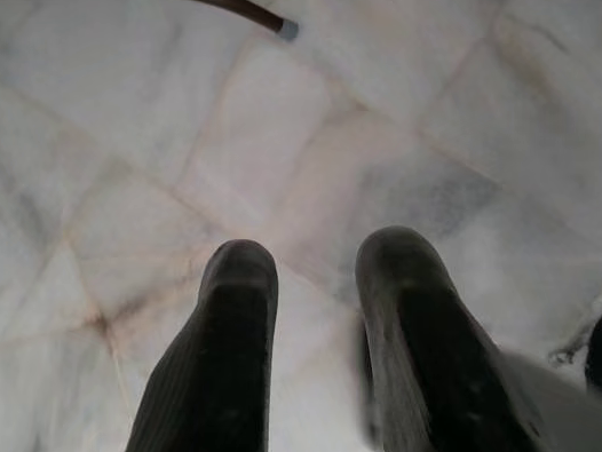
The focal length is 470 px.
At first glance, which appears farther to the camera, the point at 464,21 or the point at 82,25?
the point at 82,25

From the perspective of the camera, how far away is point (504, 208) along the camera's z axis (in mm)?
632

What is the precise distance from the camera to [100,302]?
670mm

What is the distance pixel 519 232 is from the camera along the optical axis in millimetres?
628

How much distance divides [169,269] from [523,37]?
58.4 cm

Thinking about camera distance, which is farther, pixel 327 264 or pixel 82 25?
pixel 82 25

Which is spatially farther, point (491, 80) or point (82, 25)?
point (82, 25)

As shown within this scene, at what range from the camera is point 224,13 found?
68.3 cm

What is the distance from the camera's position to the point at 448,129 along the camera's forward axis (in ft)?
2.116

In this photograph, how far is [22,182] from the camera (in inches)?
27.52

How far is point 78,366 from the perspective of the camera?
0.666m

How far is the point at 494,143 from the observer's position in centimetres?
63.9

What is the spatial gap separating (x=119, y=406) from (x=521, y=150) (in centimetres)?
66.4

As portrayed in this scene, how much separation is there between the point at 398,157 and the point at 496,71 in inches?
6.86

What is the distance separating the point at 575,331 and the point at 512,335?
0.260 feet

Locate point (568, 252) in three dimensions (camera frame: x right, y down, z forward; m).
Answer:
(0.351, 0.035, 0.622)

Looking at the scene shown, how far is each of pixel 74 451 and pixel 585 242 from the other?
76.9cm

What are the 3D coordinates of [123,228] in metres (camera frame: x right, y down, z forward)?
(-0.261, 0.004, 0.676)

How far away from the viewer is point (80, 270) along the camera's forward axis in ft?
2.220

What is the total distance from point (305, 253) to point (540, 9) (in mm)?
459

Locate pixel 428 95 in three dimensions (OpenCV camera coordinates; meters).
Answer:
(0.174, -0.179, 0.650)
